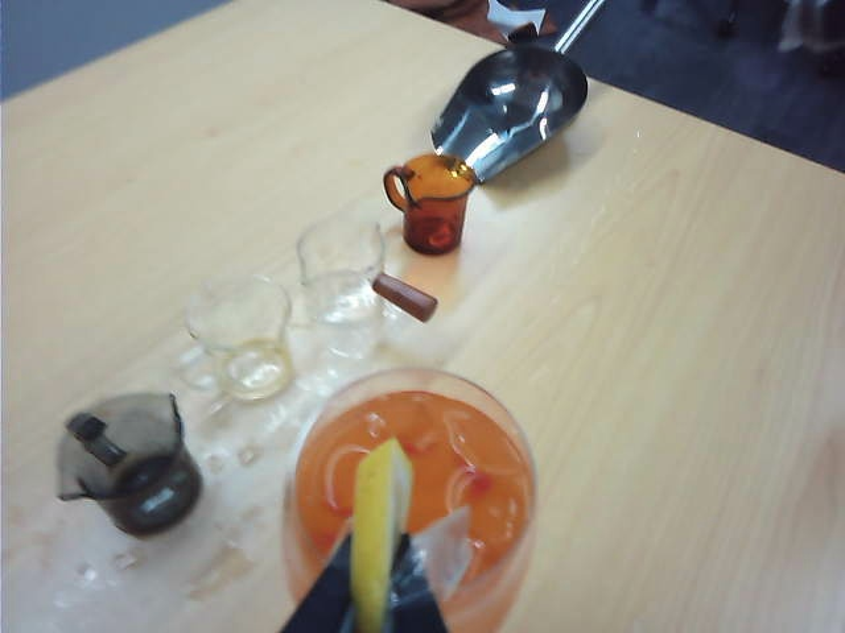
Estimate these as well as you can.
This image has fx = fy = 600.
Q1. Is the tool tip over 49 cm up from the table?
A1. Nope.

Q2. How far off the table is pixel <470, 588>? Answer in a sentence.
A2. Its height is 19.1 cm.

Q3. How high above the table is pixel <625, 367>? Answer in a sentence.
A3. Its height is 0.0 cm.

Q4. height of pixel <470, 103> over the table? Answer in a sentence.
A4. It's 2.7 cm up.

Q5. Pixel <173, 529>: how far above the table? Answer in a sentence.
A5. It's 0.0 cm up.

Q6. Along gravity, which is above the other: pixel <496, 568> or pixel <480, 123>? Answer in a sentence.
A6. It's pixel <496, 568>.

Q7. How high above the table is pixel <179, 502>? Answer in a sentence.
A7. Its height is 1.7 cm.

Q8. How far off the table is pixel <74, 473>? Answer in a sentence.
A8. Its height is 5.5 cm.

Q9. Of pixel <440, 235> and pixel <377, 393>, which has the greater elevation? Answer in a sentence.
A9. It's pixel <377, 393>.

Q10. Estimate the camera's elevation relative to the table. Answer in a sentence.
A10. The camera is at 34.3 cm.

